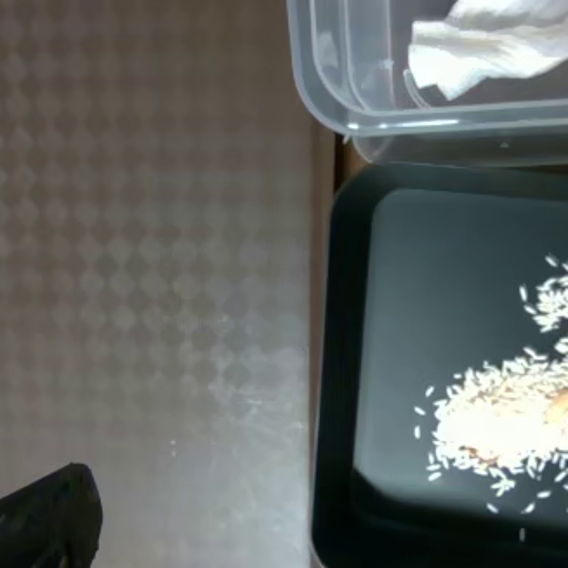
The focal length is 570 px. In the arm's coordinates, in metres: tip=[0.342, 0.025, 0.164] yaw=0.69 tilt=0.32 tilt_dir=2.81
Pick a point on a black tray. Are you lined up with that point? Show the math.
Black tray: at (447, 233)
Spot straight below the gripper: (434, 330)
Offset right in the image ≈ 0.005 m
Offset up in the image ≈ 0.045 m
Image right, in the arm's axes = (cos(yaw), sin(yaw)) = (cos(0.69), sin(0.69)) = (0.771, 0.637)
Image up, in the arm's axes = (-sin(yaw), cos(yaw)) = (-0.637, 0.771)
Move = offset right · image right + offset up · image up = 0.005 · (0.771, 0.637) + 0.045 · (-0.637, 0.771) = (-0.025, 0.038) m
New position = tip + move = (0.342, 0.025) + (-0.025, 0.038) = (0.317, 0.063) m
Length of the move = √((-0.025)² + 0.038²) = 0.045 m
Lined up (within 0.02 m)? 0.045 ≥ 0.02, so no
